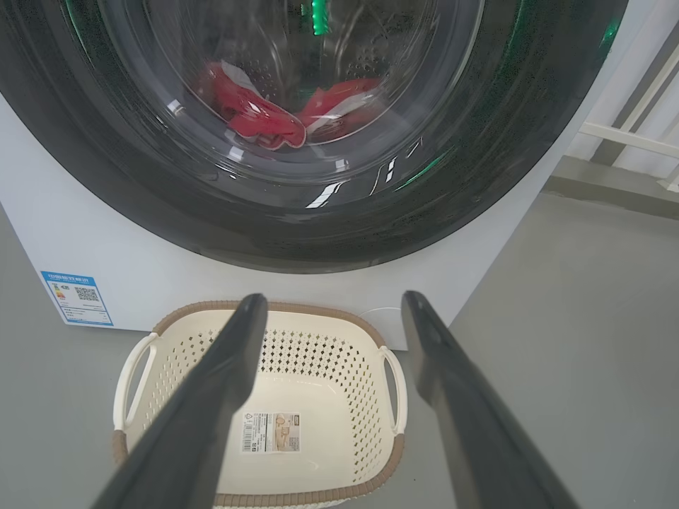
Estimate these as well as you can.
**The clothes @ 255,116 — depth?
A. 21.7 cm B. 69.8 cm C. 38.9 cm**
C. 38.9 cm

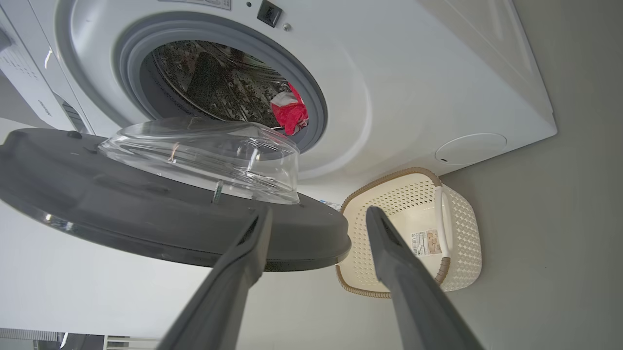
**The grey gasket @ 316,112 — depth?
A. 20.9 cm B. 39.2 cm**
B. 39.2 cm

